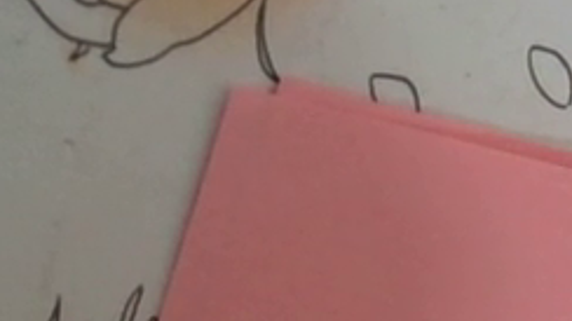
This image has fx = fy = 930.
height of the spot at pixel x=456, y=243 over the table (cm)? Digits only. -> 0.0
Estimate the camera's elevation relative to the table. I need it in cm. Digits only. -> 5.3
